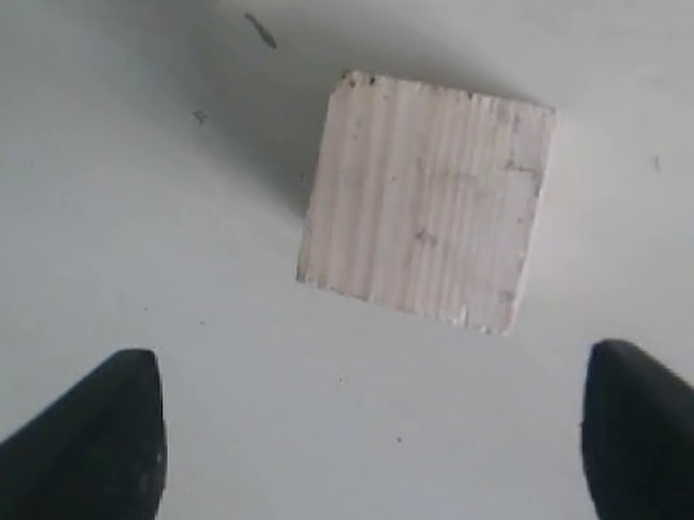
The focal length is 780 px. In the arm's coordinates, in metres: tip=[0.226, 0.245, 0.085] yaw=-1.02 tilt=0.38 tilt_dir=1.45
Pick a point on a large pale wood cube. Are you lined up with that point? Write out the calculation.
Large pale wood cube: pixel (421, 216)
Spot straight below the gripper: (441, 312)
Error right in the image ~ -0.006 m
Error up in the image ~ 0.021 m
Image right, in the arm's axes = (cos(yaw), sin(yaw)) = (cos(-1.02), sin(-1.02)) = (0.523, -0.852)
Image up, in the arm's axes = (-sin(yaw), cos(yaw)) = (0.852, 0.523)
Move = error right * image right + error up * image up = -0.006 * (0.523, -0.852) + 0.021 * (0.852, 0.523) = (0.015, 0.016) m
Goal = tip + move = (0.226, 0.245) + (0.015, 0.016) = (0.241, 0.261) m
Distance to move = sqrt(0.015**2 + 0.016**2) = 0.022 m
Lined up (within 0.02 m)? 0.022 >= 0.02, so no
